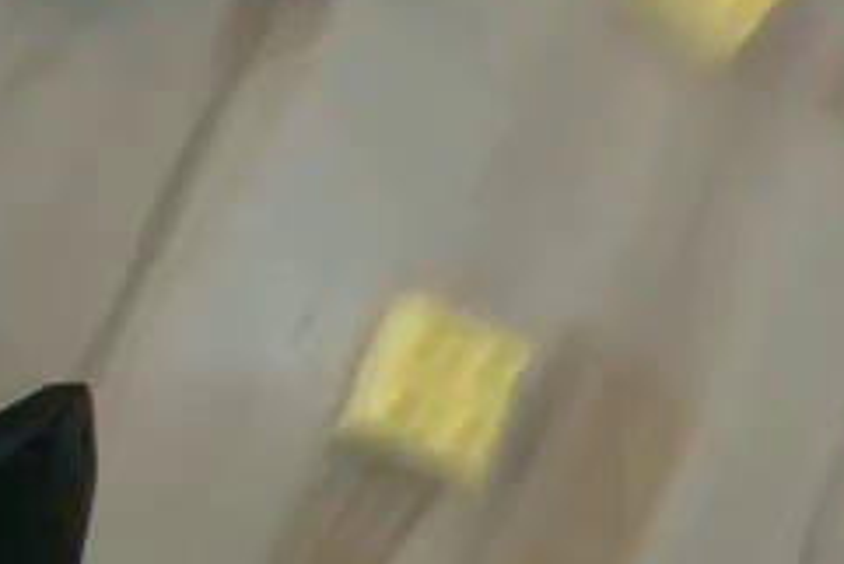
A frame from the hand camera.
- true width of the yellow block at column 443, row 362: 35 mm
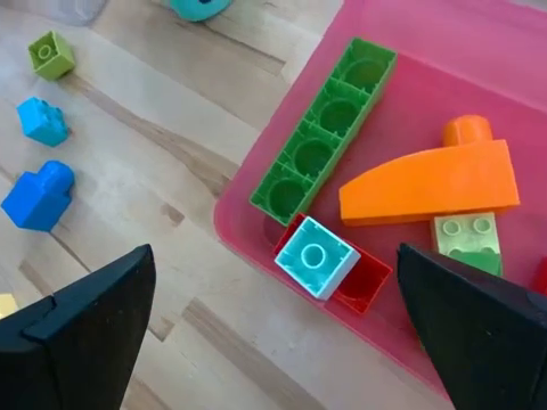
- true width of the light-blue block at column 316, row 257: 35 mm
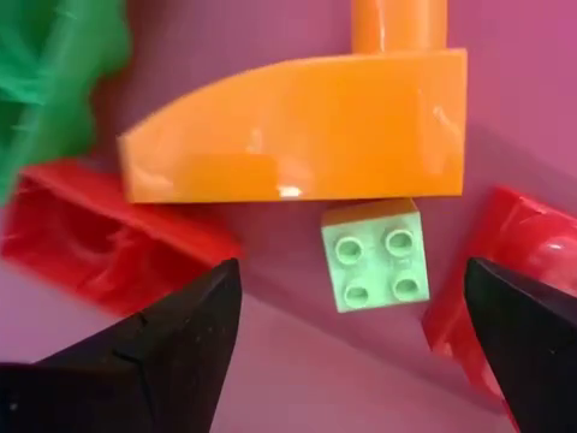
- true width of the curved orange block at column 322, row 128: 37 mm
